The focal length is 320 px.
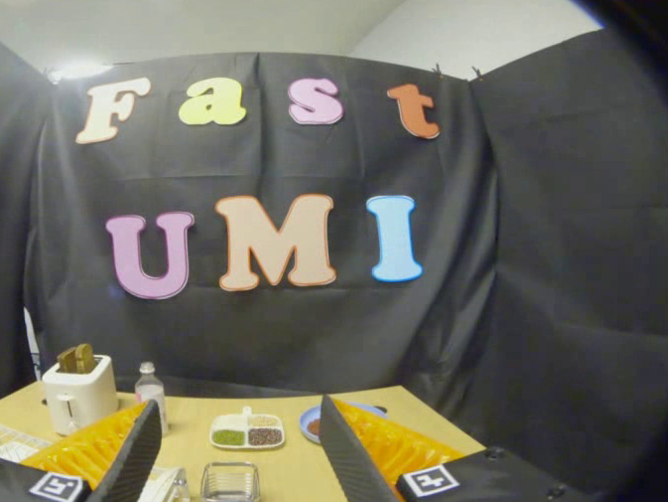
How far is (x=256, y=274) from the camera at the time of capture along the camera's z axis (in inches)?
37.57

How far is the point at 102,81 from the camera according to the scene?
3.138ft

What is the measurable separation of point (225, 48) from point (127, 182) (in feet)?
5.771

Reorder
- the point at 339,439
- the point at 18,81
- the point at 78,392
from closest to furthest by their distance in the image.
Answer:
1. the point at 339,439
2. the point at 78,392
3. the point at 18,81

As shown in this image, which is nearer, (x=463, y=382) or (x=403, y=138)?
(x=463, y=382)

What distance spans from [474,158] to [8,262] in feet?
5.904

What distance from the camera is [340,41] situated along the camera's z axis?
239.0 cm

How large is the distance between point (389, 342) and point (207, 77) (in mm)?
1307

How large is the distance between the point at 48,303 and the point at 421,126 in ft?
5.334

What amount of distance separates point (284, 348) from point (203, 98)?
1.067 meters

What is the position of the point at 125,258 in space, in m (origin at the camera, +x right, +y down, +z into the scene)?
(-0.644, 0.019, 0.866)

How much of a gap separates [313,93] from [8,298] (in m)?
1.421

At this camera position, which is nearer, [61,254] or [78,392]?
[78,392]

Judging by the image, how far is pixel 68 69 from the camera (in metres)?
0.925

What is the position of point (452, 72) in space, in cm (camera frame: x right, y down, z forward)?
(75.3, -112.7, 146.6)

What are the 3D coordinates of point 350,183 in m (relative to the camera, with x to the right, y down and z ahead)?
(0.066, -0.261, 1.089)

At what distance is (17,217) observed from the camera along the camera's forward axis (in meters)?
0.729

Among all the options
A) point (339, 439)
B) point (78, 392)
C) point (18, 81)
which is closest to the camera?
point (339, 439)

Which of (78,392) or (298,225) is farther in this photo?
(298,225)

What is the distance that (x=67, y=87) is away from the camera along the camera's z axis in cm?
90.2

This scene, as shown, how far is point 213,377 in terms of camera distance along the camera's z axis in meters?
0.877

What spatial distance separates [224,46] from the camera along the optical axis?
1875 mm

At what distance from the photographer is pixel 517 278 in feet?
3.436
